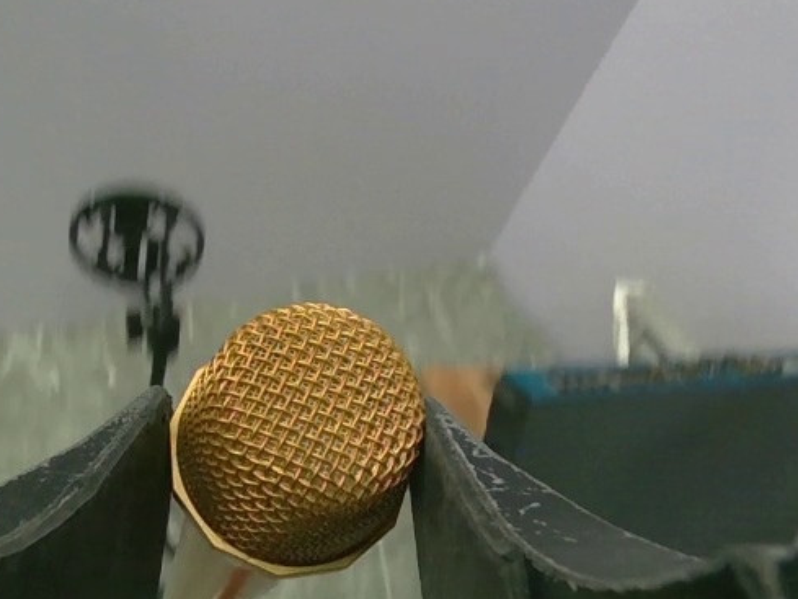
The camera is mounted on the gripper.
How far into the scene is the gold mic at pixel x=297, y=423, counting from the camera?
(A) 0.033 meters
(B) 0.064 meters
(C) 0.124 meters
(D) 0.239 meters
C
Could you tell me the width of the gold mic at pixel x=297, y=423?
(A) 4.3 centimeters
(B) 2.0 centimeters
A
